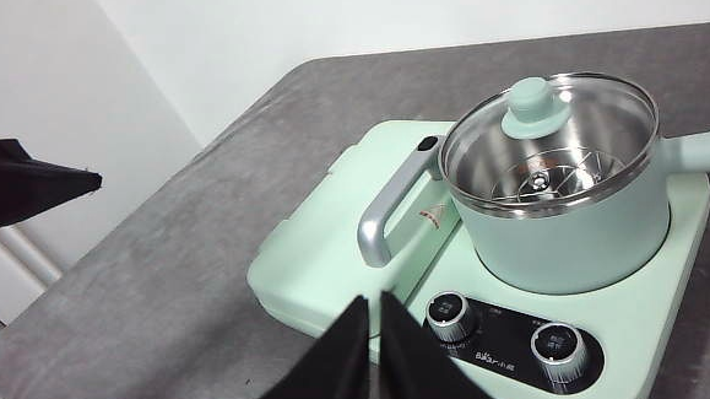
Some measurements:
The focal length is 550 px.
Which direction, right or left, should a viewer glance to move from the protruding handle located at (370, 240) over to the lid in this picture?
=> right
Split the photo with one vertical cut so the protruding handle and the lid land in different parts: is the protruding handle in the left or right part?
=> left
